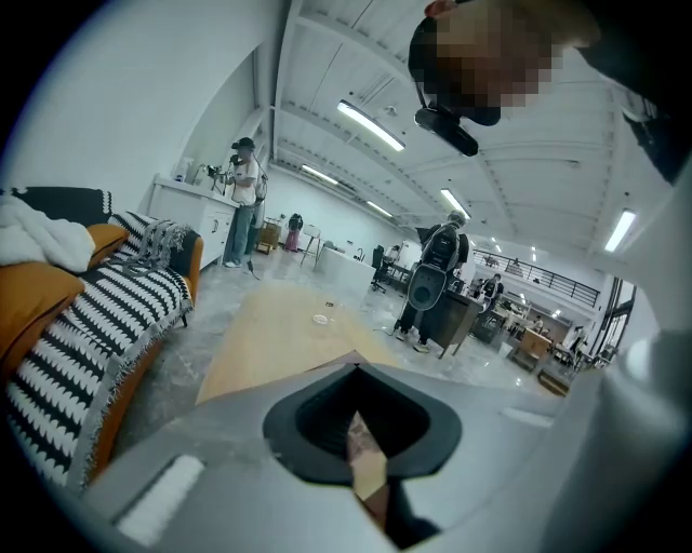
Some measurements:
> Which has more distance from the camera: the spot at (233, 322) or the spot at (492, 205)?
The spot at (492, 205)
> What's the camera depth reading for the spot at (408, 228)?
About 4.82 m
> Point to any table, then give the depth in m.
(270, 334), 0.38 m
